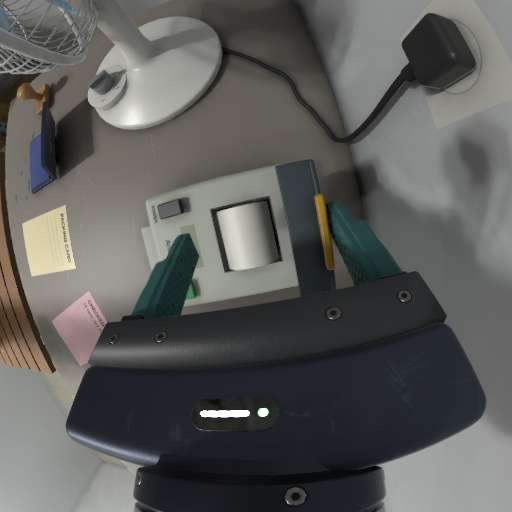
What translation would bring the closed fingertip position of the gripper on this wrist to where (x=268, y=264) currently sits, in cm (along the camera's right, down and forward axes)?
(1.1, 2.5, 9.2)

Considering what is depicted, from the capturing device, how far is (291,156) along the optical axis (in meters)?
0.273

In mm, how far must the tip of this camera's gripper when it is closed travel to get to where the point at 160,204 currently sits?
134

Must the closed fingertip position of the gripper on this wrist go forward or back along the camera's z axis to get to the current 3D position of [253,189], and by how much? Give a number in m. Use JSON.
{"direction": "forward", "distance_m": 0.079}

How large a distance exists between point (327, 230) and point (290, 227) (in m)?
0.025

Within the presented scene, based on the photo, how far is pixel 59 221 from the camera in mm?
295

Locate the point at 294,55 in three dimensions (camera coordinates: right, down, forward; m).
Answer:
(0.054, -0.279, 0.245)

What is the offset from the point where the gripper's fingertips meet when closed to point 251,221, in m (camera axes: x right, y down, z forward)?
(-0.006, -0.016, 0.073)

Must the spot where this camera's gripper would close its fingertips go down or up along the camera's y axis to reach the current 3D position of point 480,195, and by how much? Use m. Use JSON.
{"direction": "up", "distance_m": 0.019}

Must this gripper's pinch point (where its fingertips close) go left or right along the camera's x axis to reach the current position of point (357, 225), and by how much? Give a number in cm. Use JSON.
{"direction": "right", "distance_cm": 4.9}

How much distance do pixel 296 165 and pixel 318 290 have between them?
0.080 m

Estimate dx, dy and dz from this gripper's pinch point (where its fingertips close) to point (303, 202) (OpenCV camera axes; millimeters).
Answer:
(27, -16, -12)

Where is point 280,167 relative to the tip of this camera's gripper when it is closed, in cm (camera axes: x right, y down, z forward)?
(1.3, -3.8, -1.4)

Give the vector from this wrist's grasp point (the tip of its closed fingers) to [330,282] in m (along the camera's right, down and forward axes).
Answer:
(0.046, 0.033, -0.006)

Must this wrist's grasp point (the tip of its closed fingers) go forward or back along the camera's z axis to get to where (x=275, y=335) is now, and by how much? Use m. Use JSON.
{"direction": "back", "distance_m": 0.094}

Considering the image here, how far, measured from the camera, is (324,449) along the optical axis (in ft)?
0.104

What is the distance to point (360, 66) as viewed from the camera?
17.0 centimetres

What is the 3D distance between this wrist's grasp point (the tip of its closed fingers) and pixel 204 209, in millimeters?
105

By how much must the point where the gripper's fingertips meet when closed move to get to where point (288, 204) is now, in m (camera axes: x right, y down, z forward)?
(0.018, -0.015, -0.010)

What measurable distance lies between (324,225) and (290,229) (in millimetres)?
24
